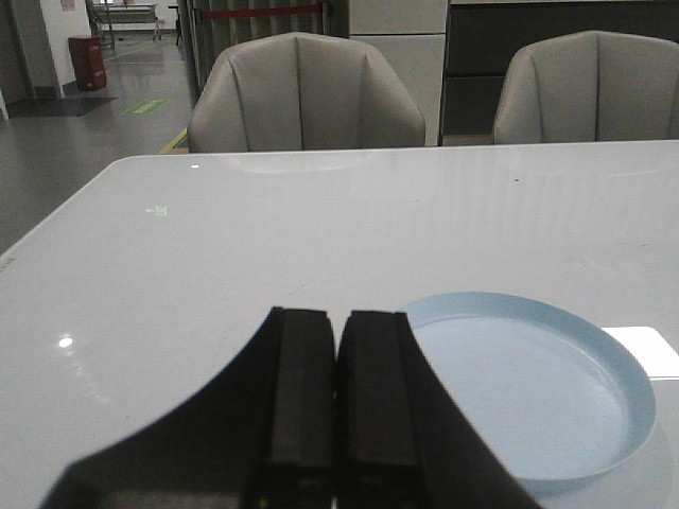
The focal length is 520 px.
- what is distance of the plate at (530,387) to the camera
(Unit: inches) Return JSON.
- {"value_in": 14.3}
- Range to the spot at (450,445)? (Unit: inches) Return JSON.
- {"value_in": 2.9}
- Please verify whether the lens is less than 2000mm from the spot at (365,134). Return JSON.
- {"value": true}
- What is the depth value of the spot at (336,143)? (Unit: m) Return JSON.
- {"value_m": 1.144}
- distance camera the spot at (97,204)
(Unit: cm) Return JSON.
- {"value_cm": 70.4}
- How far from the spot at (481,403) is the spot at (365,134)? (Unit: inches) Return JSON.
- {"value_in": 32.9}
